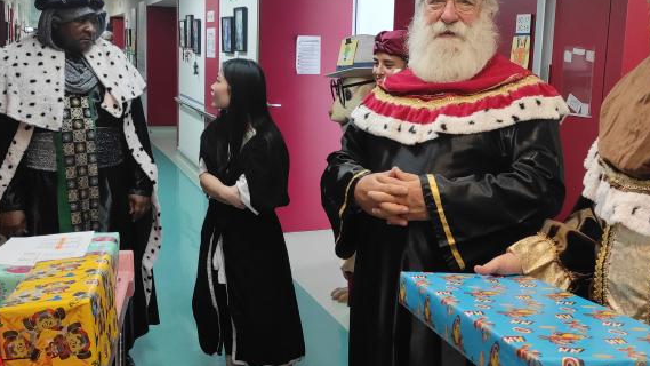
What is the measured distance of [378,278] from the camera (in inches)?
70.9

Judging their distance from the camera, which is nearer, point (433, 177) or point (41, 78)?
point (433, 177)

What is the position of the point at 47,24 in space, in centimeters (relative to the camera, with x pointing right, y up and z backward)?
(-104, 60, -251)

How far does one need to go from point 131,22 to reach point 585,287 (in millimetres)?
13086

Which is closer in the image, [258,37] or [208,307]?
[208,307]

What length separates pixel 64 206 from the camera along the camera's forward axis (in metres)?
2.54

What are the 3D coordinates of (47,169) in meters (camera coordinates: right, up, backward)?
(-1.04, 0.05, -2.52)

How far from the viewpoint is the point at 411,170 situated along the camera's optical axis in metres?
1.74

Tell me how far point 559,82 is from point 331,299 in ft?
5.92

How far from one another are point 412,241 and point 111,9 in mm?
17280

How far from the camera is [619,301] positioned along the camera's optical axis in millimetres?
1126

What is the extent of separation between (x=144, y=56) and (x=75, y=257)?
10751 mm

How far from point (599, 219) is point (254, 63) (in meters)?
1.78

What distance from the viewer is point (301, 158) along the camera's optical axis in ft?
17.7

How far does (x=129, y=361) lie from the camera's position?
116 inches

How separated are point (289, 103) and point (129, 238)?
2.77m

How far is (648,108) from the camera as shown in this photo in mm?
1090

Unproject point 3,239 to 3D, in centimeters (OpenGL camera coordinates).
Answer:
(-120, -21, -254)

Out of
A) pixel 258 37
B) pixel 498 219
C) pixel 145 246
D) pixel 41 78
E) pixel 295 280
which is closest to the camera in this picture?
pixel 498 219

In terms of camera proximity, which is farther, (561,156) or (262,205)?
(262,205)

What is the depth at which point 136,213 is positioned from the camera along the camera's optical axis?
2.75 m

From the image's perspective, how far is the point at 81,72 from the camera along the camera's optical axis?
2.56 metres

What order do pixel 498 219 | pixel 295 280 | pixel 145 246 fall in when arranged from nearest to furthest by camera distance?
1. pixel 498 219
2. pixel 145 246
3. pixel 295 280
